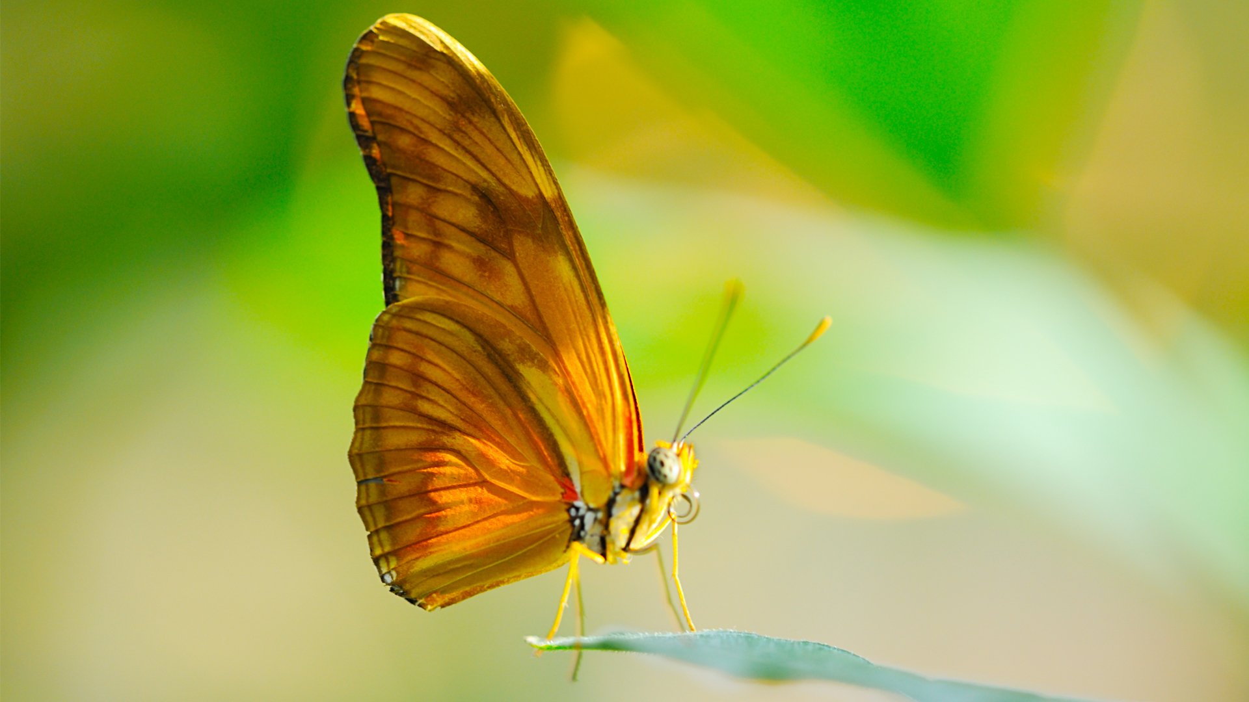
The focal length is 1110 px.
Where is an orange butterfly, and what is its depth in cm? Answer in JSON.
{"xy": [488, 345], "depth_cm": 9.0}
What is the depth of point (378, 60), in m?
0.08
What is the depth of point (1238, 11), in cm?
12.2
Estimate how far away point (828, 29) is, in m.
0.11
